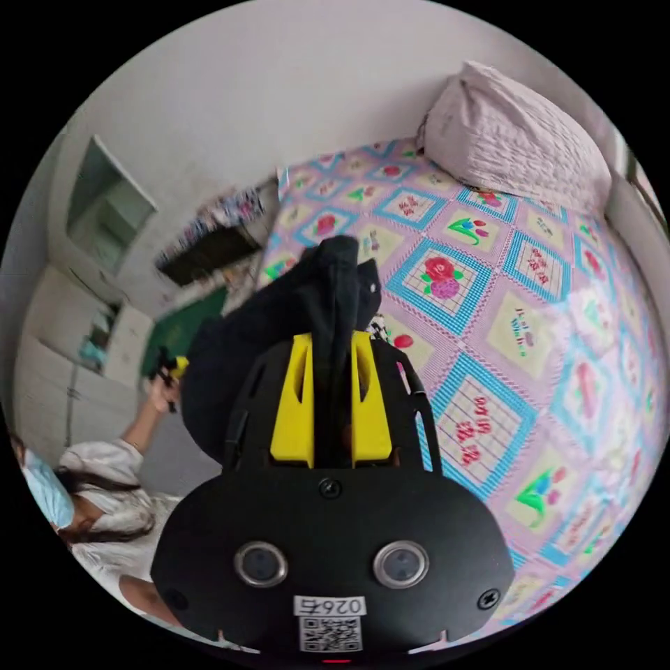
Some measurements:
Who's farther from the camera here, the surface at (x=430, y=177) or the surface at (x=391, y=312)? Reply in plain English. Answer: From the camera's viewpoint, the farther of the surface at (x=430, y=177) and the surface at (x=391, y=312) is the surface at (x=430, y=177).
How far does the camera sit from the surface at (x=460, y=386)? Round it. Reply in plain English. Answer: The depth of the surface at (x=460, y=386) is 38 centimetres.
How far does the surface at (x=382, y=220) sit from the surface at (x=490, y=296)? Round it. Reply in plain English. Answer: A string stretched from the surface at (x=490, y=296) to the surface at (x=382, y=220) would measure 48 centimetres.
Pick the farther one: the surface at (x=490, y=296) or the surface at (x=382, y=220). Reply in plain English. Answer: Out of the surface at (x=490, y=296) and the surface at (x=382, y=220), the one further from the camera is the surface at (x=382, y=220).
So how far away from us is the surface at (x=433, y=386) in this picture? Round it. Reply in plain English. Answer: The surface at (x=433, y=386) lies at roughly 40 centimetres from the camera.
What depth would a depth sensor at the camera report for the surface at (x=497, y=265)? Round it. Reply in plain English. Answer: The depth of the surface at (x=497, y=265) is 45 centimetres.
